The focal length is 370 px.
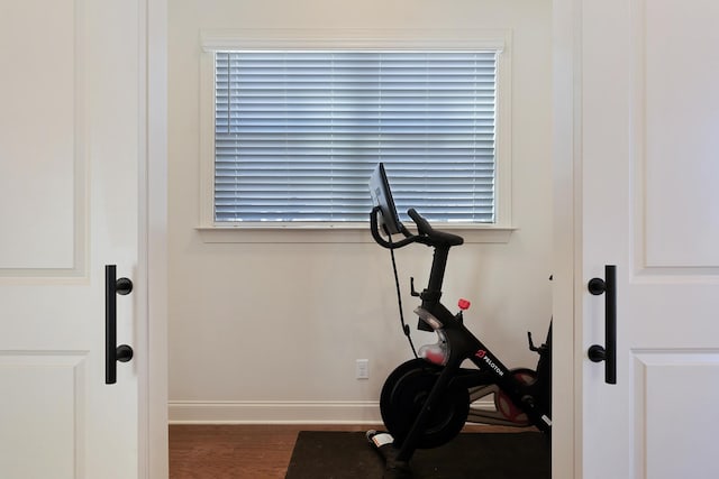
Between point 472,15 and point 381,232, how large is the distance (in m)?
1.45

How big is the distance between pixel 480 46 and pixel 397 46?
503mm

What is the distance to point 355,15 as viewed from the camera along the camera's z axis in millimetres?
2250

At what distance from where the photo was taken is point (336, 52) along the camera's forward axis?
7.40ft

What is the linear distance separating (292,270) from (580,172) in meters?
1.68

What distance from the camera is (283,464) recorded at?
6.16 ft

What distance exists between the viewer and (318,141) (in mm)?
2297

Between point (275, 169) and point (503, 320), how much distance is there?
1.70m

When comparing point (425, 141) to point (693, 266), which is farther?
point (425, 141)

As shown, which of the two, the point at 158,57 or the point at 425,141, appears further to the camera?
the point at 425,141

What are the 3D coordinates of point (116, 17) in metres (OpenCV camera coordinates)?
(-0.65, -0.59, 0.98)

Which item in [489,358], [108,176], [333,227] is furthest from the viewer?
[333,227]

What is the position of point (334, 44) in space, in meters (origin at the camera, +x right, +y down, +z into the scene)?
(-0.15, -1.18, 2.24)

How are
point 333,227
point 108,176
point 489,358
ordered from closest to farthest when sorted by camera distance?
point 108,176
point 489,358
point 333,227

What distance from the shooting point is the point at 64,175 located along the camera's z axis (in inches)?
38.5

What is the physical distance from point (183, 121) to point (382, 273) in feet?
5.06

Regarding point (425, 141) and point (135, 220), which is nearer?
point (135, 220)

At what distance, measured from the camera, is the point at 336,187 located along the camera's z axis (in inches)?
90.9

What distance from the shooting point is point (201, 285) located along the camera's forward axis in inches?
90.1

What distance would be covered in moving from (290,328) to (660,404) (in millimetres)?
1795

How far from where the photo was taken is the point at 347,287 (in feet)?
7.52

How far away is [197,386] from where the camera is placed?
2.28m

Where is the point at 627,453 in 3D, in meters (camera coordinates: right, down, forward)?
(0.73, 0.58, 1.00)
